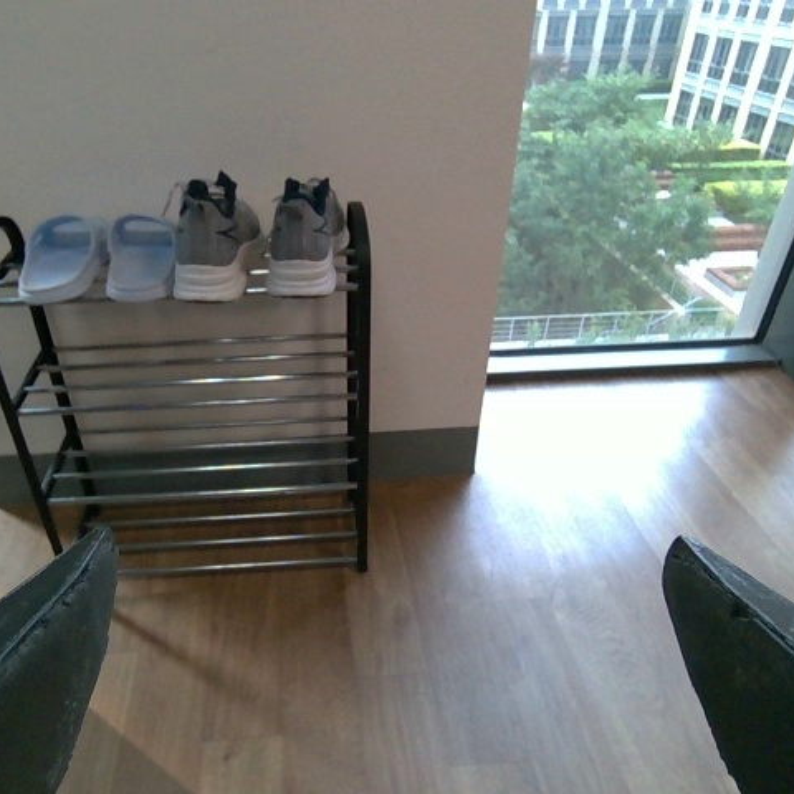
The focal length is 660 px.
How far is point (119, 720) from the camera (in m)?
0.865
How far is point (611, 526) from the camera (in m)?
1.175
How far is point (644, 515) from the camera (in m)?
1.202
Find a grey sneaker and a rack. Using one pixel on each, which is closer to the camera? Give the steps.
Grey sneaker: at (310, 232), depth ≈ 76.3 cm
Rack: at (277, 487), depth ≈ 117.1 cm
Comparison: 76.3 < 117.1
Closer: grey sneaker
